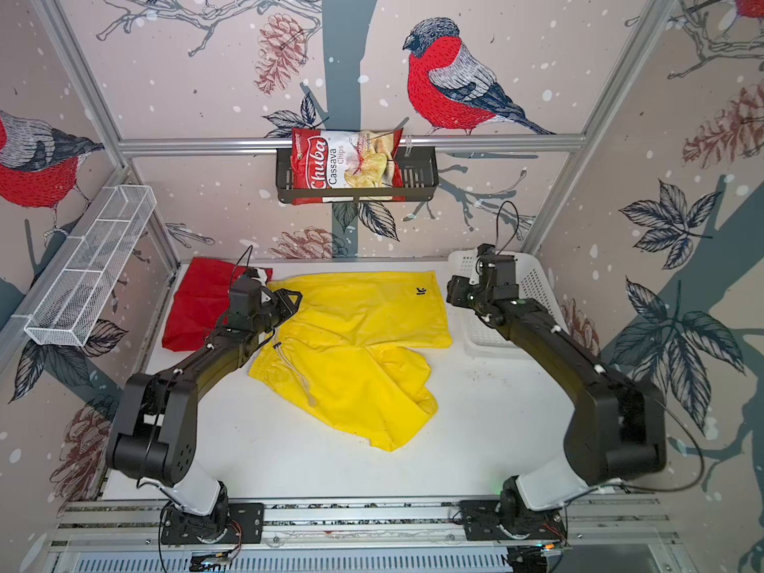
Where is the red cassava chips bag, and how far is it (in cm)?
(322, 160), 91.0 cm
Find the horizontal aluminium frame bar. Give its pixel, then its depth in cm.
(485, 145), 96.7 cm
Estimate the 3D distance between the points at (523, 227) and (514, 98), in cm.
43.9
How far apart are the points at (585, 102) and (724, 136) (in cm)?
34.2
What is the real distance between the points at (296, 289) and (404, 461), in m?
0.567
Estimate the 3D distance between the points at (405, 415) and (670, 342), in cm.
55.2
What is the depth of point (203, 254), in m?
1.260
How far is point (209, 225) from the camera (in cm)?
118.8
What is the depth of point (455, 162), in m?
1.040
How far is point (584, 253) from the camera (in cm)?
96.9
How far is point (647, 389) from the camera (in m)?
0.457
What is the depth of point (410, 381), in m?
0.926
